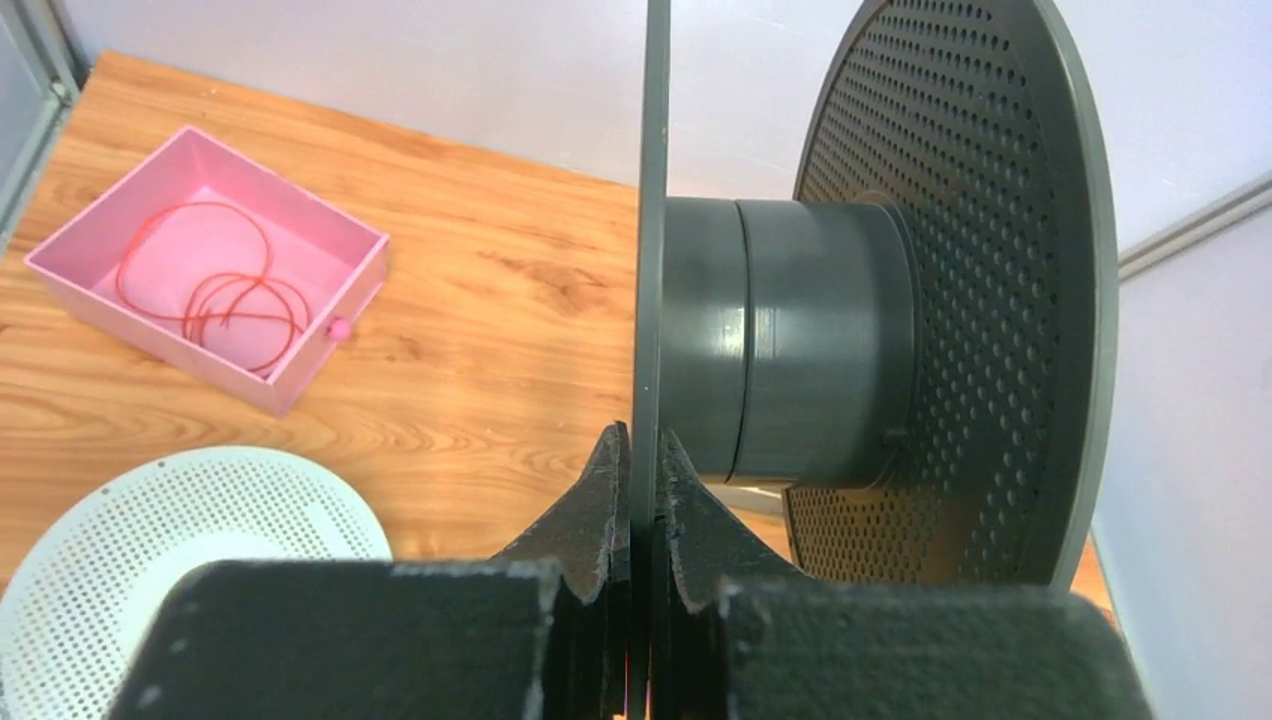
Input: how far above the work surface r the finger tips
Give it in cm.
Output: around 40.5 centimeters
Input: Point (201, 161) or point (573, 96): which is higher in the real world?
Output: point (573, 96)
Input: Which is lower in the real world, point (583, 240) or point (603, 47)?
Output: point (583, 240)
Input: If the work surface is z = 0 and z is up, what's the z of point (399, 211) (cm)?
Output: around 0.0 centimeters
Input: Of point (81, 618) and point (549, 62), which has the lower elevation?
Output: point (81, 618)
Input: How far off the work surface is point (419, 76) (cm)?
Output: around 6.8 centimeters
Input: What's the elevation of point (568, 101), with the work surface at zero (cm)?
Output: around 8.9 centimeters
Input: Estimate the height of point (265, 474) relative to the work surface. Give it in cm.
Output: around 6.7 centimeters
